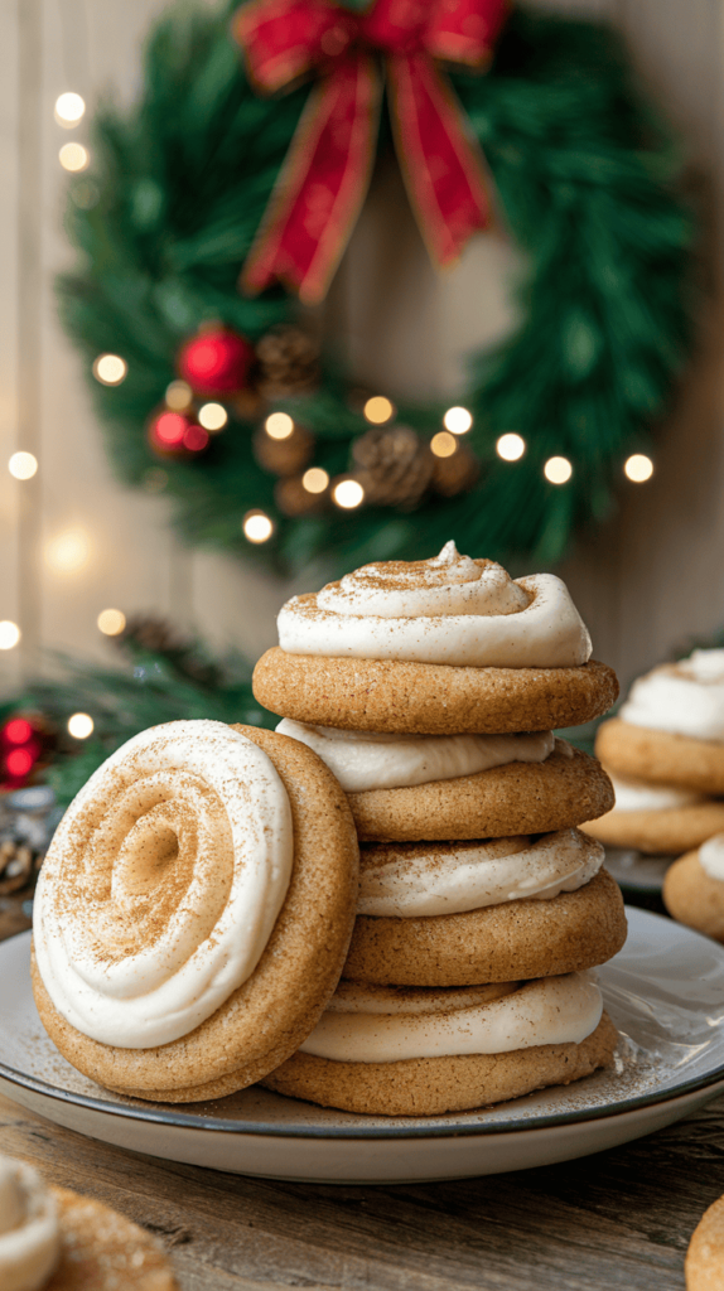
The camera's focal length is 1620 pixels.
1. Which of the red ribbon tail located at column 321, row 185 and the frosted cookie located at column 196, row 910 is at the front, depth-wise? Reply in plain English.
Comparing how far the red ribbon tail located at column 321, row 185 and the frosted cookie located at column 196, row 910 are from the camera, the nearer is the frosted cookie.
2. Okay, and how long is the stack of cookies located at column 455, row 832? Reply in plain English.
Measured along its longest side, the stack of cookies located at column 455, row 832 is about 0.13 m.
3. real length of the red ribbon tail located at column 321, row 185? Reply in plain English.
The longest side of the red ribbon tail located at column 321, row 185 is approximately 0.12 m.
